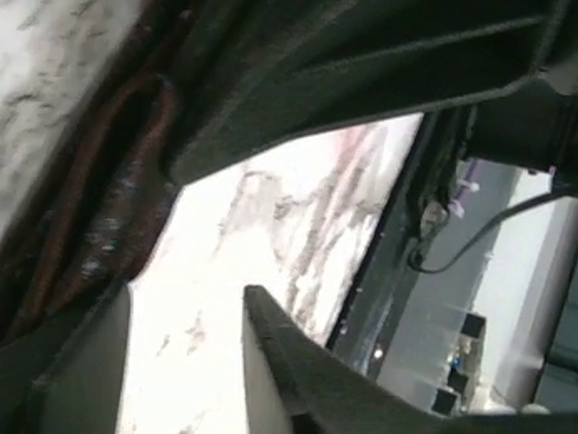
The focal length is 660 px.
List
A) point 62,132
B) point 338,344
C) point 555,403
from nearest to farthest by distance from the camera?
point 62,132, point 338,344, point 555,403

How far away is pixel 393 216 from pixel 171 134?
0.924 feet

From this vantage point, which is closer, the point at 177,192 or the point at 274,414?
the point at 274,414

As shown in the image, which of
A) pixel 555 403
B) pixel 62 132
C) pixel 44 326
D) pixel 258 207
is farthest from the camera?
pixel 555 403

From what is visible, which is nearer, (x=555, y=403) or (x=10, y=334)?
(x=10, y=334)

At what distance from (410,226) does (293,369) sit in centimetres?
36.1

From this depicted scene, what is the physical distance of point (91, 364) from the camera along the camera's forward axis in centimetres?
11.5

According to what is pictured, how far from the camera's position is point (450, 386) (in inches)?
36.32

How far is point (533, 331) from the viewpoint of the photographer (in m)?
2.400

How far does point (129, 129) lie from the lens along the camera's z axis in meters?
0.136

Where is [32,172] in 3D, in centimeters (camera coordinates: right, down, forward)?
(-5.0, -0.9, 12.3)

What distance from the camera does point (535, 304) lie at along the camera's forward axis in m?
2.452

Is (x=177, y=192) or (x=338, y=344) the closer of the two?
(x=177, y=192)

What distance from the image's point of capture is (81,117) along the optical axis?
0.132 meters

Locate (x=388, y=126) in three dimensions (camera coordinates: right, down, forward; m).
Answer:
(0.050, -0.046, 0.343)

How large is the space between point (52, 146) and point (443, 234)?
1.492ft

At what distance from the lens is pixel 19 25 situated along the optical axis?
11.0cm

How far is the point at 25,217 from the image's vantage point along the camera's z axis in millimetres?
125

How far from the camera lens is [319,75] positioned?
133mm

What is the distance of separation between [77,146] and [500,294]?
2510mm

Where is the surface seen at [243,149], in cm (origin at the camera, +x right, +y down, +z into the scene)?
(-1.0, -1.5, 14.6)

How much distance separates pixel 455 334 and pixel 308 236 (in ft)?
2.018

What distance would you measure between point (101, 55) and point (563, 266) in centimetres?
259.7
